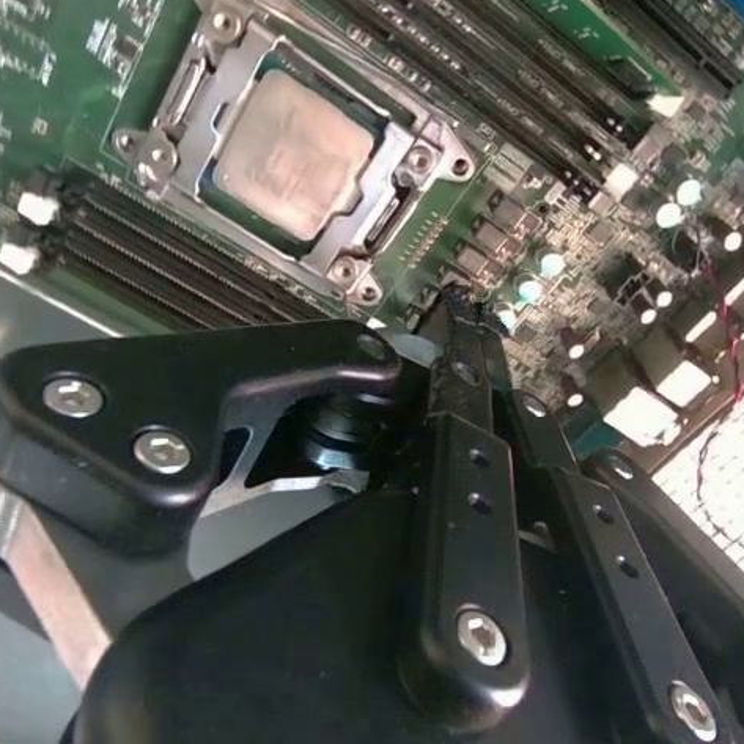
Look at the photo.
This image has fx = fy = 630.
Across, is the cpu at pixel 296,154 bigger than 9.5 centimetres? No
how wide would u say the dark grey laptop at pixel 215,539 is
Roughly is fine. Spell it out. No dark grey laptop visible
